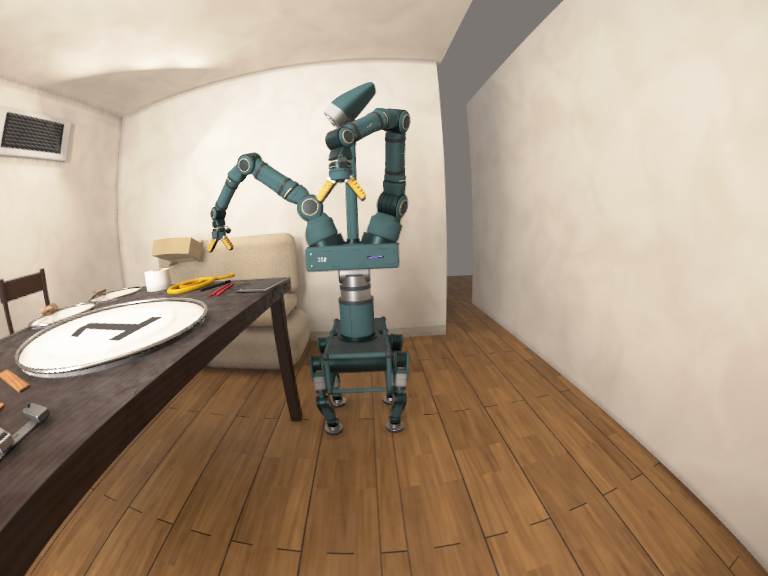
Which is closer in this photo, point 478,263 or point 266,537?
point 266,537

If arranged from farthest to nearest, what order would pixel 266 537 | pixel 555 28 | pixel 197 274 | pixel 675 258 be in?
pixel 197 274, pixel 555 28, pixel 675 258, pixel 266 537

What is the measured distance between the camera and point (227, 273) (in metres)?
2.197

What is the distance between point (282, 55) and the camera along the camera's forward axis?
1851 mm

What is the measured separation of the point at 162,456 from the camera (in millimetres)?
1007

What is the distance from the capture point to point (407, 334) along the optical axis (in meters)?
2.645

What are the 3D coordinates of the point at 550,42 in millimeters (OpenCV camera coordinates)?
(1165, -1718, 1292)

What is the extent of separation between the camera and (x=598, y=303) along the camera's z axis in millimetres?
1379

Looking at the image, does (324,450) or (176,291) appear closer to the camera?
(176,291)

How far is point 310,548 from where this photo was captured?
2.288 feet

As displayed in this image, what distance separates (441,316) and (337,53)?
8.443 feet

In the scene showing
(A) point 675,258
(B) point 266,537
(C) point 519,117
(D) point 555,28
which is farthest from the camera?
(C) point 519,117

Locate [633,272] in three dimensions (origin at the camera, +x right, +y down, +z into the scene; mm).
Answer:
(1250, -78, 1090)

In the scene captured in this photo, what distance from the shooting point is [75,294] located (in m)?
1.634

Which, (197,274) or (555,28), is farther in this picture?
(197,274)

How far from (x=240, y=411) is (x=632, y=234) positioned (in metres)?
2.367

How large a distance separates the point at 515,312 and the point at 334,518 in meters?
2.234

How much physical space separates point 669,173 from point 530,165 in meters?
1.313

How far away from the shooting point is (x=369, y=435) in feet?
4.418

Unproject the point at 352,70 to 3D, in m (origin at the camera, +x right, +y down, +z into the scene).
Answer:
(-0.283, -1.956, 2.117)

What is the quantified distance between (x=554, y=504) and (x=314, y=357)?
1225 millimetres

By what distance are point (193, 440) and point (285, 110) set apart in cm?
258.7

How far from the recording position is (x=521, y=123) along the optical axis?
1.989 meters
